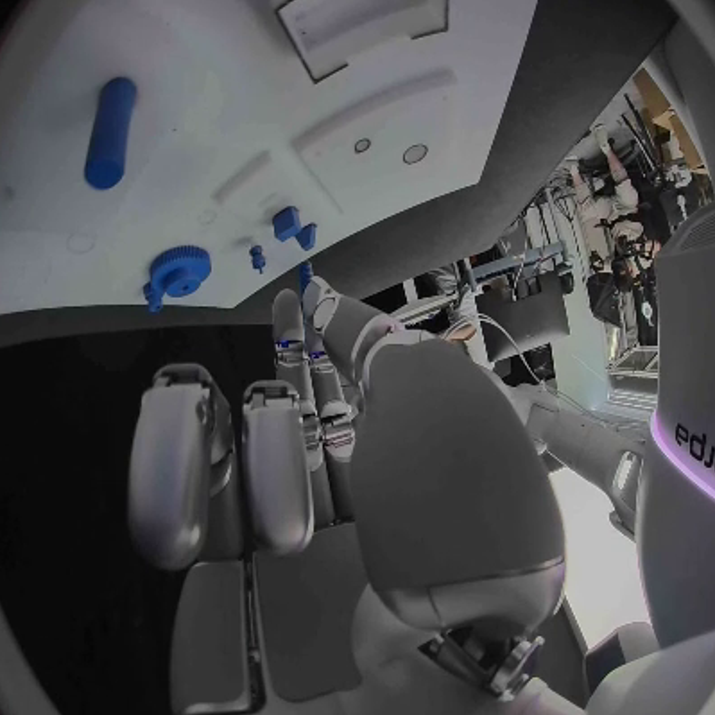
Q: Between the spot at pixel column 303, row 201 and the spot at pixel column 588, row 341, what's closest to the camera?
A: Looks like the spot at pixel column 303, row 201.
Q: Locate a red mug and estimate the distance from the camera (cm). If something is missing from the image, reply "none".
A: none
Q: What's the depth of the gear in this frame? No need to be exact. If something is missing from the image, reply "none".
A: Close to 19cm.
